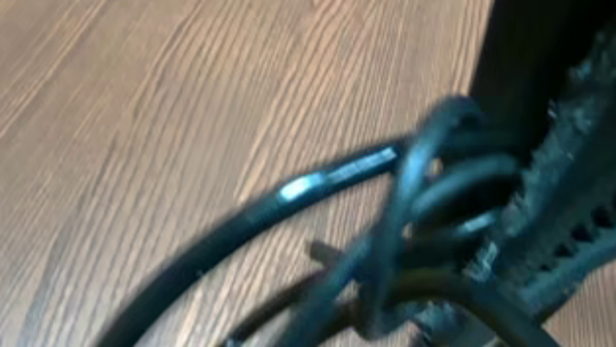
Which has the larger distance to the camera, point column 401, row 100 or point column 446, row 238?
Point column 401, row 100.
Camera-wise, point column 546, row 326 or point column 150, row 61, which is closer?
Point column 546, row 326.
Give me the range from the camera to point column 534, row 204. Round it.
10 centimetres.
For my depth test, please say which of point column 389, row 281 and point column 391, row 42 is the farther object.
Point column 391, row 42.
